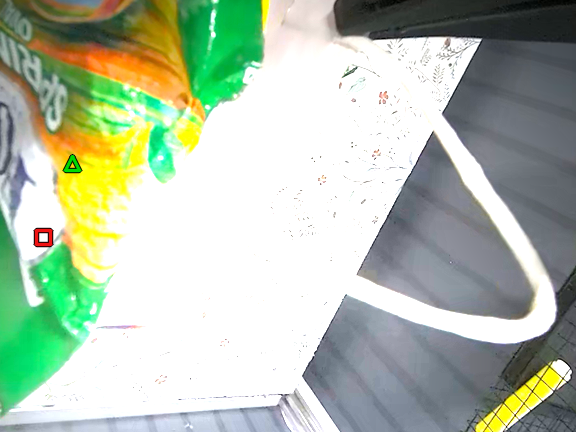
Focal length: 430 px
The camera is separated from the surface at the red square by 96 mm.
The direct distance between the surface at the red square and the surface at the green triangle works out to 20 mm.
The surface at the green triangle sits 89 mm from the camera.
